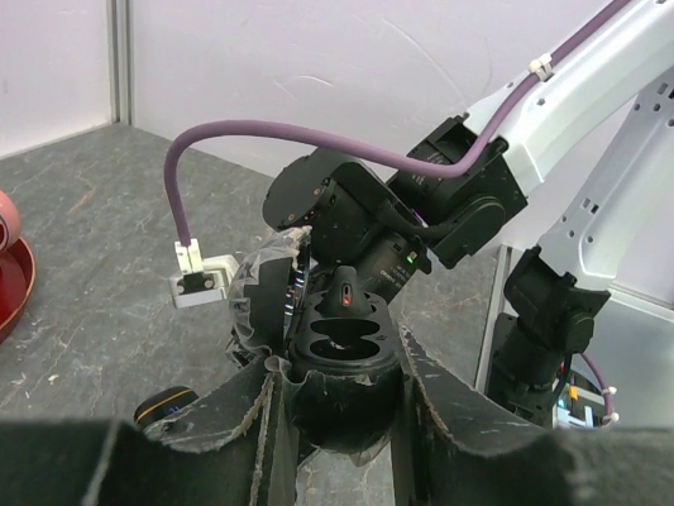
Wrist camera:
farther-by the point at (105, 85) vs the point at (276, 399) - 31.6 inches
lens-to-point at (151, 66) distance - 34.9 inches
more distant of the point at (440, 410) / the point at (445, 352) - the point at (445, 352)
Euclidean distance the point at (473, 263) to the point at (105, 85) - 27.8 inches
